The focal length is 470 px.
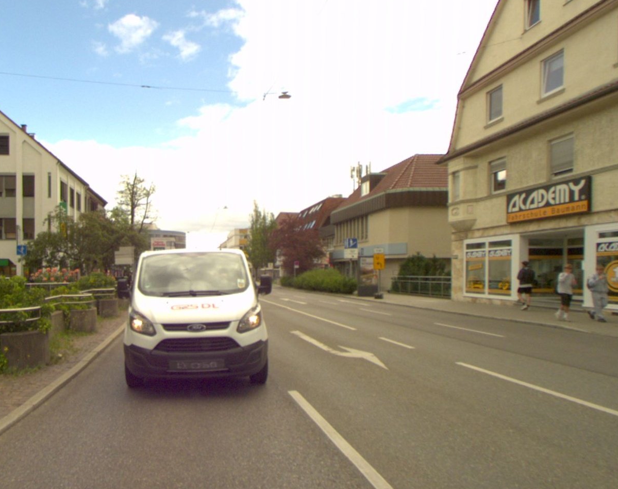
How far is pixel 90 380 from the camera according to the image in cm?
683

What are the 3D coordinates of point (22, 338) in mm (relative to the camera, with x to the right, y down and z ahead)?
(-4589, 1484, 6590)

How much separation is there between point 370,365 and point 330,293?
89.8ft

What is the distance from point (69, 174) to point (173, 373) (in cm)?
3737

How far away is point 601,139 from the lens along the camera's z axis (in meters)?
18.6

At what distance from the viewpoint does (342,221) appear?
171ft

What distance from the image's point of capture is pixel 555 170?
20693mm

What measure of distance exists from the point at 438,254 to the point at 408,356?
1288 inches

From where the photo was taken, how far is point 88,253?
1066 inches

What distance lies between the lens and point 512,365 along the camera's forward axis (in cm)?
896

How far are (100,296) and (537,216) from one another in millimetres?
16747

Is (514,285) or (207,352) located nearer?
(207,352)

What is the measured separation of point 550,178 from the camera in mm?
20714

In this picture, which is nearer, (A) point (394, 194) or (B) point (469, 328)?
(B) point (469, 328)

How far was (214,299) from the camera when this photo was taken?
6.49m

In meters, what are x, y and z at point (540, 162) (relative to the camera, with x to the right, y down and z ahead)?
(8.27, -2.99, 21.11)

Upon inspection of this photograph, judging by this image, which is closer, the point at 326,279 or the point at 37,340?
the point at 37,340

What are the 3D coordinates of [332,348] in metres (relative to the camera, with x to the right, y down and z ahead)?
(0.37, 2.22, 10.29)

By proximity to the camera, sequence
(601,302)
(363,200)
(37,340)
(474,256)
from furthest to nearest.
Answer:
(363,200) > (474,256) > (601,302) > (37,340)

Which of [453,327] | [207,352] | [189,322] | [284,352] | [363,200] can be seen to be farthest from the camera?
[363,200]

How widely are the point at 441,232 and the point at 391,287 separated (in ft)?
20.8

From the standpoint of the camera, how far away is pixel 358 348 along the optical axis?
10268 mm

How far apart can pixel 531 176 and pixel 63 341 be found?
18.9m
